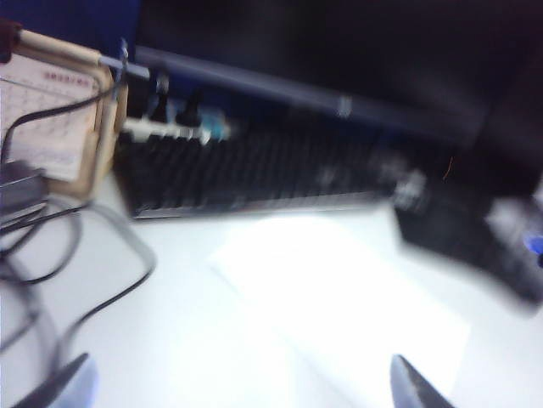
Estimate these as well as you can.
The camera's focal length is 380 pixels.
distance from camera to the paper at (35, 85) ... 36.7 cm
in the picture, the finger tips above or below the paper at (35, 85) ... below
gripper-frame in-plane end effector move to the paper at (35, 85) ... left 22.5 cm; up 0.1 cm
